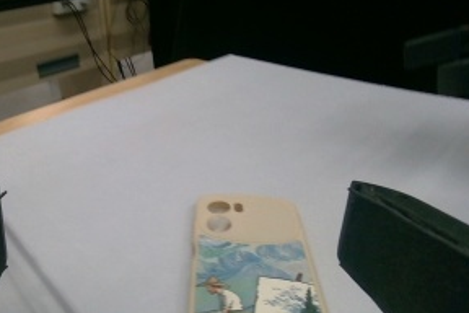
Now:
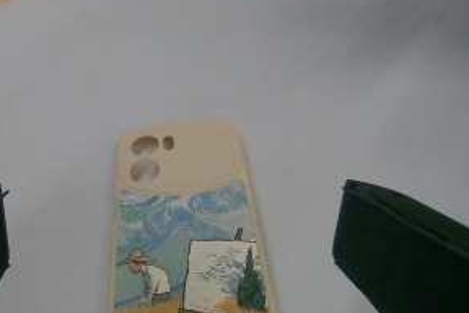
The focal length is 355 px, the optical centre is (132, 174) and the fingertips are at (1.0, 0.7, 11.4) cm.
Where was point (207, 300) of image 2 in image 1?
out of view
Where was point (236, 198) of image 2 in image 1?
[296, 252]
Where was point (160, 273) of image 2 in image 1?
[233, 295]
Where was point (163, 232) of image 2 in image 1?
[235, 267]
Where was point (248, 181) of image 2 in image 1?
[305, 242]
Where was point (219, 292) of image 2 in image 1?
out of view
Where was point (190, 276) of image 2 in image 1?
[258, 301]
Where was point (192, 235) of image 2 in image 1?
[260, 273]
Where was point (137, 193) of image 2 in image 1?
[213, 238]
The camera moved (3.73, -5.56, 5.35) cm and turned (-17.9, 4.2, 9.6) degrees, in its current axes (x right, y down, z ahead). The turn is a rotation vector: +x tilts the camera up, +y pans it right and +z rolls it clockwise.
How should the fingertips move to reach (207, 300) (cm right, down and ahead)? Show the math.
In image 1: out of view, so can't triangulate
Estimated depth ≈ 16.6 cm
Right of the camera = (x - centre x) * depth / focal length = (207 - 132) * 16.6 / 355 = 3.5 cm
Down from the camera = (y - centre y) * depth / focal length = (300 - 174) * 16.6 / 355 = 5.9 cm
Offset = (right, down, depth) - fingertips = (3.5, 5.9, 16.6) - (1.0, 0.7, 11.4) = (2.5, 5.2, 5.2) cm
Between the fingers? no
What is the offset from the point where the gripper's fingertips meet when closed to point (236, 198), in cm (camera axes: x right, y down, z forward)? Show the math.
In image 1: (296, 252)
Lens distortion: small
With the camera's turn undone = (296, 252) rotated by (17.9, -4.2, -9.6) degrees = (265, 114)
Disparity in y = 114 - 198 = -84 px
Pixels from centre = 114 - 174 = -60 px
Depth = (focal length * move down - pixels from centre * move ahead) / disparity = (355 * (-5.56) - (-60) * 5.35) / (-84) = (-1973.8 - (-321)) / (-84) = -1652.8 / (-84) = 19.7 cm
Right of the camera = (x - centre x) * depth / focal length = (236 - 132) * 19.7 / 355 = 5.8 cm
Down from the camera = (y - centre y) * depth / focal length = (198 - 174) * 19.7 / 355 = 1.3 cm
Offset = (right, down, depth) - fingertips = (5.8, 1.3, 19.7) - (1.0, 0.7, 11.4) = (4.8, 0.6, 8.3) cm
Between the fingers? no
